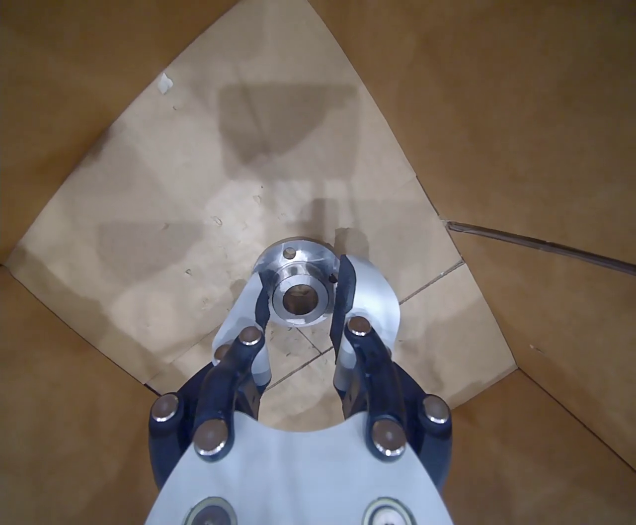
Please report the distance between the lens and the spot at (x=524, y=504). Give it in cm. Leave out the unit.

12.8

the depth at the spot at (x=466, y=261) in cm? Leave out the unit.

15.3

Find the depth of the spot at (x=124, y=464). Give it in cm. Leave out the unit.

12.1

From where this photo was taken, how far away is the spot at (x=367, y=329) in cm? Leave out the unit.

8.5

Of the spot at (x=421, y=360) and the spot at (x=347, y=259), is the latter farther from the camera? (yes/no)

No

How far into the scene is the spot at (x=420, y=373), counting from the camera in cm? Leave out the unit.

18.2

